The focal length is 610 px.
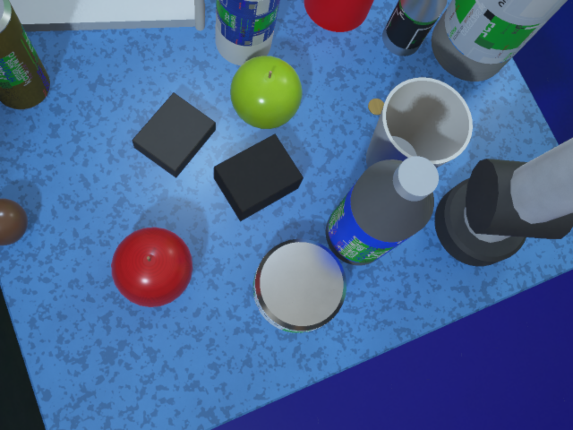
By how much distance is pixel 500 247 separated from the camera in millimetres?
585

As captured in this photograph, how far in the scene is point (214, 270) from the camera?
0.580 metres

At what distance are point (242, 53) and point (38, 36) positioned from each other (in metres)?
0.209

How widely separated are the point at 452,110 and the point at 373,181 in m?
0.142

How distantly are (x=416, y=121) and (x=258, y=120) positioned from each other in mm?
158

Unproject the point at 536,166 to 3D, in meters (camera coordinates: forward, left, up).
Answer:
(0.462, -0.191, 0.037)

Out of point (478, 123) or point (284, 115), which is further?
point (478, 123)

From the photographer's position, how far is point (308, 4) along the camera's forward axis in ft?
2.141

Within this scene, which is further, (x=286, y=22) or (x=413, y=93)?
(x=286, y=22)

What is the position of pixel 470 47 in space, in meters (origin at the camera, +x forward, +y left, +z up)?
(0.615, -0.187, 0.170)

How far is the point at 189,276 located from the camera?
53.4 cm

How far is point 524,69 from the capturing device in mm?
1567

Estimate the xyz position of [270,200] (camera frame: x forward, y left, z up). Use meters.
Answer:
(0.584, 0.015, 0.014)

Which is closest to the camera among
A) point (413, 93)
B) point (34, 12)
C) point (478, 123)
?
point (413, 93)

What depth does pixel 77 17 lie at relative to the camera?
2.013 feet

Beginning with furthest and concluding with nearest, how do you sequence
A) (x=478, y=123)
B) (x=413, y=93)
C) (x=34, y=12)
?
(x=478, y=123) → (x=34, y=12) → (x=413, y=93)

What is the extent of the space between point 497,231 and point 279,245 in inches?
7.55

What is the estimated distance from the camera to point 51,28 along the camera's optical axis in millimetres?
616

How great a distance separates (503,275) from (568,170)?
0.716 feet

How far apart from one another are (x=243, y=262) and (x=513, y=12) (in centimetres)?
33.9

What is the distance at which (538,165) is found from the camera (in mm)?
460

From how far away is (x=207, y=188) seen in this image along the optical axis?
1.967 ft
